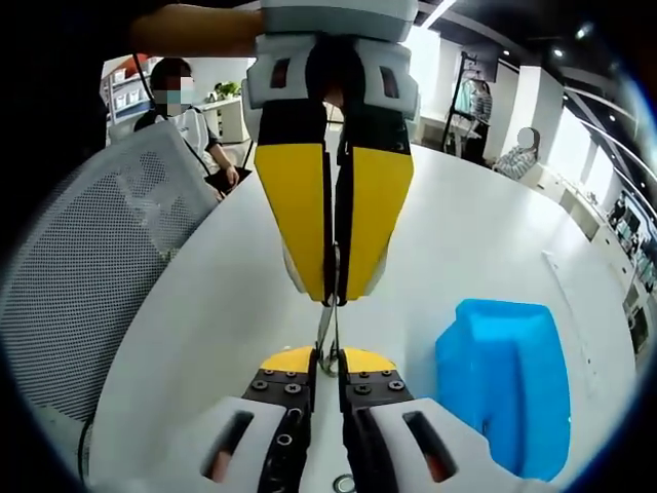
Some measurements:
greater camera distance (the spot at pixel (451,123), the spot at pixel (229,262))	The spot at pixel (451,123)
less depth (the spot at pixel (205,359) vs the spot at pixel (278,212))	The spot at pixel (278,212)
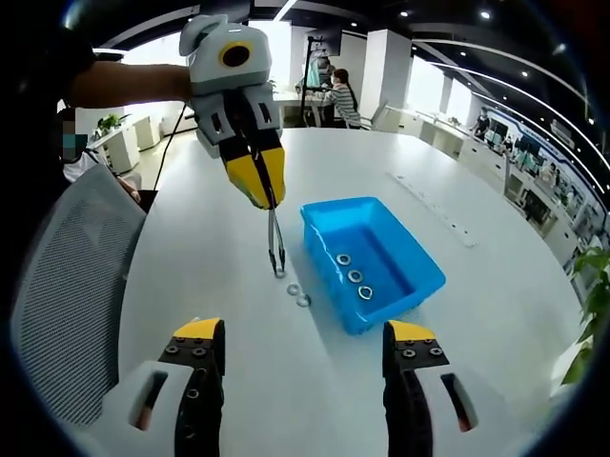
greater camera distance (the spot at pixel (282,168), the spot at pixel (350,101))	The spot at pixel (350,101)
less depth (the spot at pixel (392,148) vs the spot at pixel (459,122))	The spot at pixel (392,148)
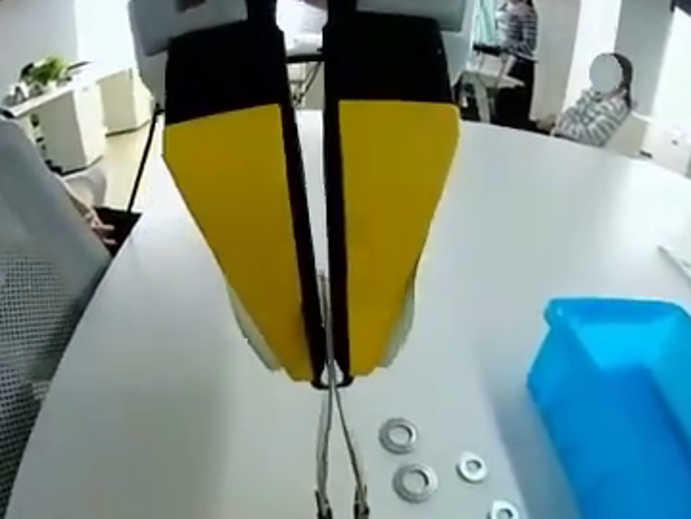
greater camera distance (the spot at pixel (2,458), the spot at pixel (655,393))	The spot at pixel (655,393)
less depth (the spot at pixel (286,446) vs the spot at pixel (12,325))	The spot at pixel (286,446)
